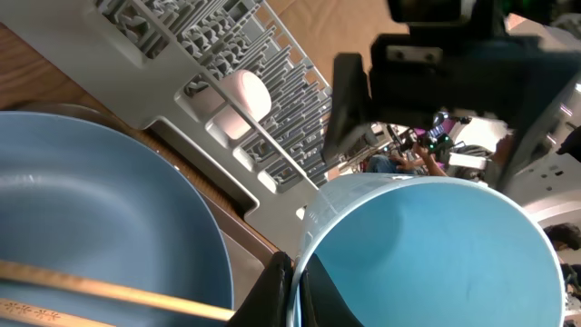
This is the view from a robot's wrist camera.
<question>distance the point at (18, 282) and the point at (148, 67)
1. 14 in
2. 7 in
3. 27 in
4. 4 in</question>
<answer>2</answer>
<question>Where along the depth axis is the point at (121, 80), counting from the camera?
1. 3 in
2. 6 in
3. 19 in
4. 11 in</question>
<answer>4</answer>
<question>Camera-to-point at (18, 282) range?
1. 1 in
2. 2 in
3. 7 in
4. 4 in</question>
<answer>3</answer>
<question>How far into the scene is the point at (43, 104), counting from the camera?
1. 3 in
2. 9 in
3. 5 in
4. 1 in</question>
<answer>2</answer>
